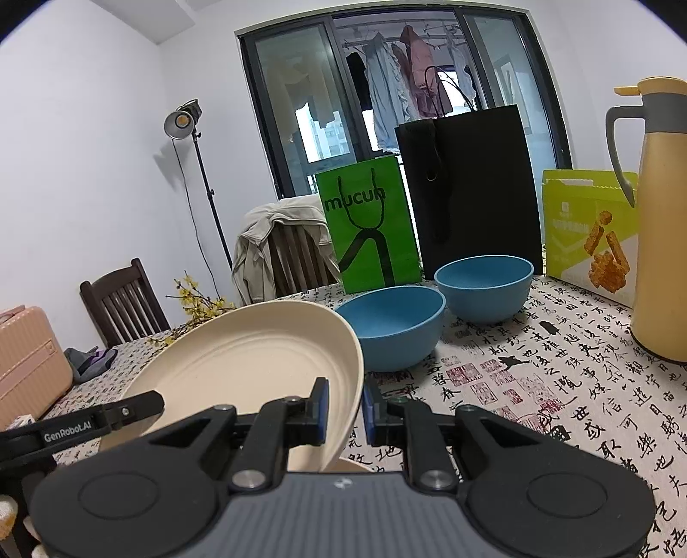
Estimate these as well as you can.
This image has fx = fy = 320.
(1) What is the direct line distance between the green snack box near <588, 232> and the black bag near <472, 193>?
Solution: About 242 millimetres, straight-line.
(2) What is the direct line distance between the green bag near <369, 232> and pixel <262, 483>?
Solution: About 649 millimetres, straight-line.
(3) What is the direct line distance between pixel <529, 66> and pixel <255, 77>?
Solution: About 2287 millimetres, straight-line.
